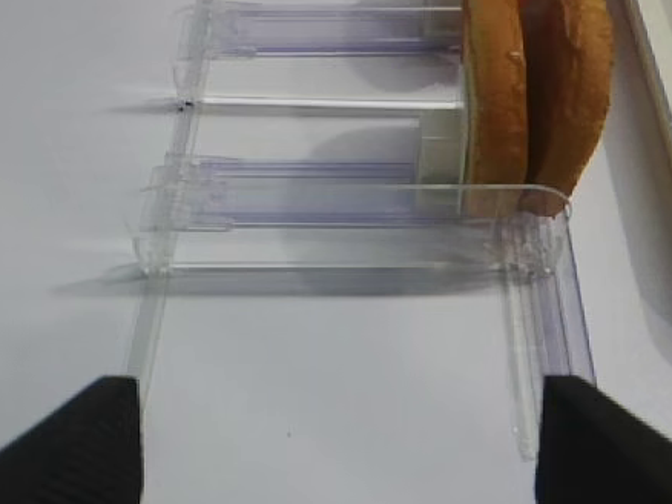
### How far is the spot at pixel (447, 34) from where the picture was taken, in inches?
16.2 inches

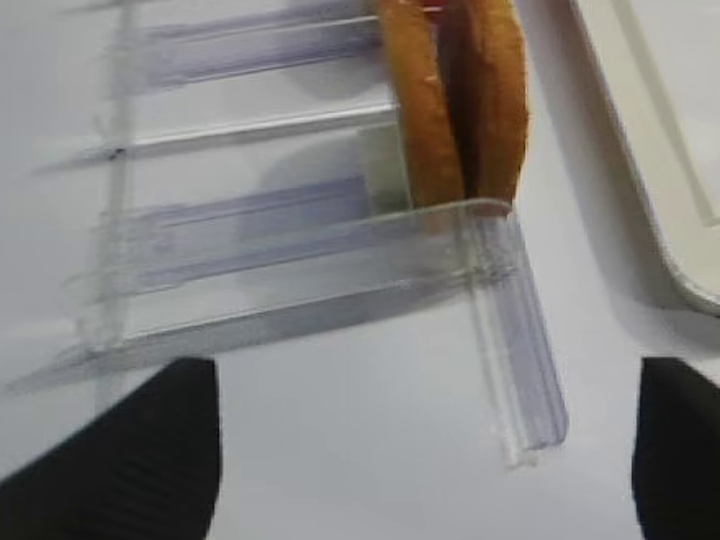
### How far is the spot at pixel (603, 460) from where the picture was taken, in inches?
11.9 inches

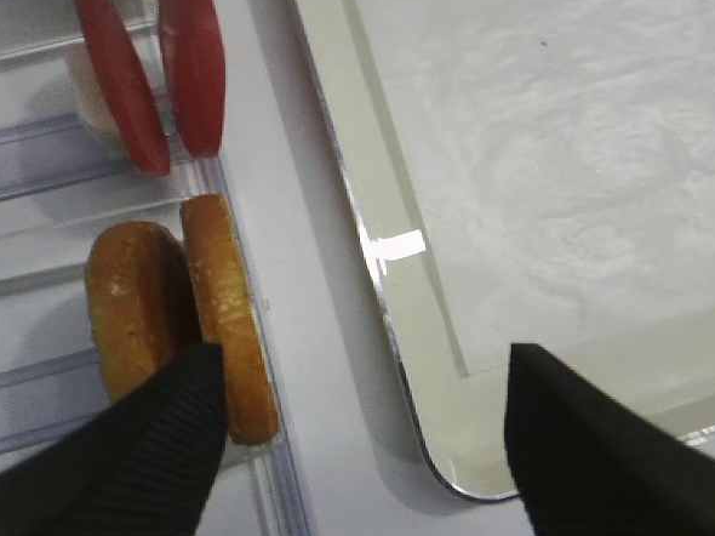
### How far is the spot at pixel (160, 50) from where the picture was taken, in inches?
11.0 inches

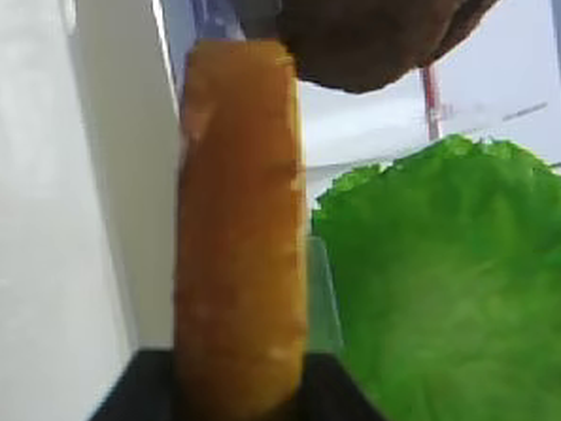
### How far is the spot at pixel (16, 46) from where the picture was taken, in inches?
9.4 inches

